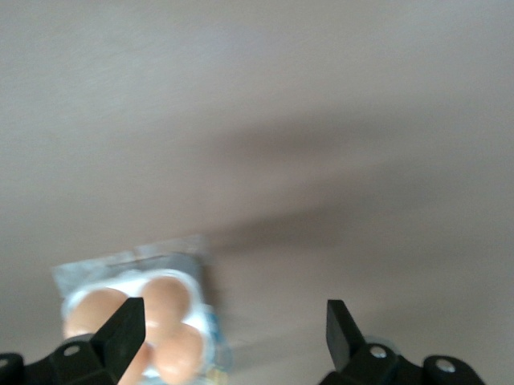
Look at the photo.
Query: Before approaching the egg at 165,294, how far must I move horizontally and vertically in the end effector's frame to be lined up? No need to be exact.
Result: 6 cm left; 2 cm down
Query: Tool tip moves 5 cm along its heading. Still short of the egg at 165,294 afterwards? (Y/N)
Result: Y
